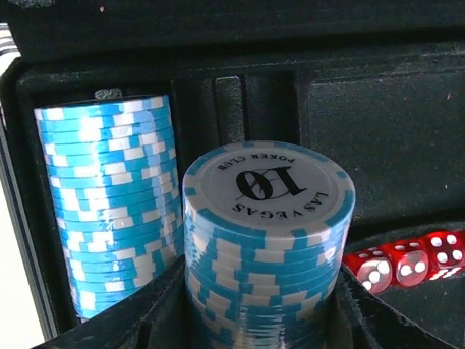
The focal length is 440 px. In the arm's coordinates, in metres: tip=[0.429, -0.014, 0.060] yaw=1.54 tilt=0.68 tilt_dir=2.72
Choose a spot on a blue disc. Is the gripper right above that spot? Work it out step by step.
Blue disc: pixel (119, 132)
Where the gripper would land: (260, 264)
Gap right in the picture: about -0.041 m
Gap up in the picture: about 0.045 m
Picture right, in the arm's axes = (cos(yaw), sin(yaw)) = (cos(1.54), sin(1.54)) = (0.031, 1.000)
Picture up, in the arm's axes = (-sin(yaw), cos(yaw)) = (-1.000, 0.031)
Move = gap right * picture right + gap up * picture up = -0.041 * (0.031, 1.000) + 0.045 * (-1.000, 0.031) = (-0.046, -0.040) m
New position = tip + move = (0.429, -0.014) + (-0.046, -0.040) = (0.383, -0.054) m
Length of the move = sqrt((-0.046)^2 + (-0.040)^2) = 0.061 m
Lined up (within 0.02 m)? 0.061 >= 0.02, so no
